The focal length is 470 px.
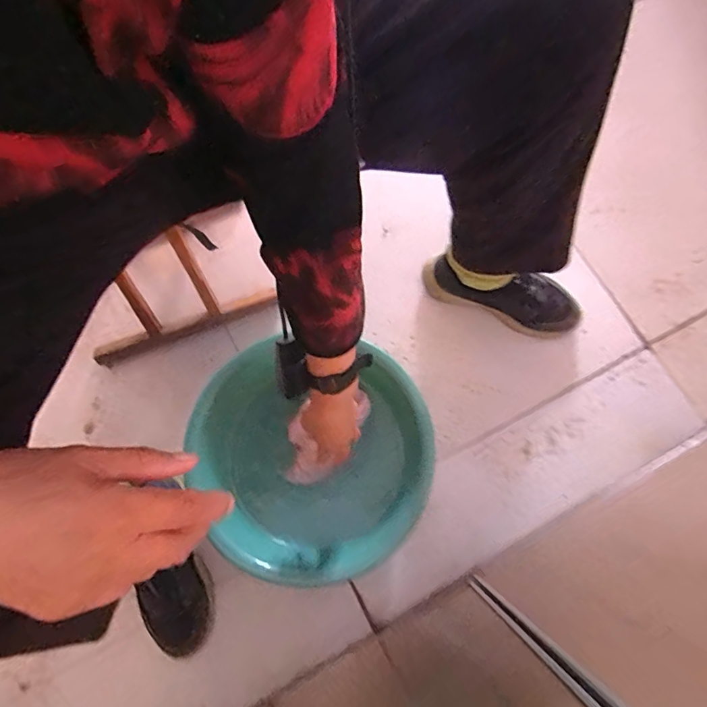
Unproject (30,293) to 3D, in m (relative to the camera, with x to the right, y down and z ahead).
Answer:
(-0.323, -0.060, 0.467)

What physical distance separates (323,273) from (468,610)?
56.1 cm

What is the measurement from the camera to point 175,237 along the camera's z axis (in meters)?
0.70

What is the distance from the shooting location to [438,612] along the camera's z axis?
0.69 m

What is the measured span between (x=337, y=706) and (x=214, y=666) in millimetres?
192

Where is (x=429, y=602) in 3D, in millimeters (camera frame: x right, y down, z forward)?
(113, 370, 694)

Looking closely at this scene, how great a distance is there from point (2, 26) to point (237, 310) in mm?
632

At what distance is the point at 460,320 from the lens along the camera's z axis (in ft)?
2.62

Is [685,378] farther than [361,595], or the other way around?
[685,378]

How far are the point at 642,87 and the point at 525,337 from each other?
85.6 cm

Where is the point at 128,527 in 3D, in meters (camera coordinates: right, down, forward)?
(-0.109, 0.084, 0.226)

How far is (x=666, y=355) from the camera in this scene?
0.78 meters

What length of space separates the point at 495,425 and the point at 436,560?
0.751 feet

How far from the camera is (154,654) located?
0.70m

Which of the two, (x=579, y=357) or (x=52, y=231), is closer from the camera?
(x=52, y=231)

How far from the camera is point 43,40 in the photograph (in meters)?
0.22

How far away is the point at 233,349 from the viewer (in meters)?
0.81

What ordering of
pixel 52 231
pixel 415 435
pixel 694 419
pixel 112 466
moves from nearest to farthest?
pixel 112 466 → pixel 52 231 → pixel 415 435 → pixel 694 419

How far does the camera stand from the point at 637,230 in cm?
85.5

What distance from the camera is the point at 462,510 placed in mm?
735

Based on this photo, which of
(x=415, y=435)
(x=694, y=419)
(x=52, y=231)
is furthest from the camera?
(x=694, y=419)

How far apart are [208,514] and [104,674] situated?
0.63 metres

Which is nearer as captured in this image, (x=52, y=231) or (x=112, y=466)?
(x=112, y=466)
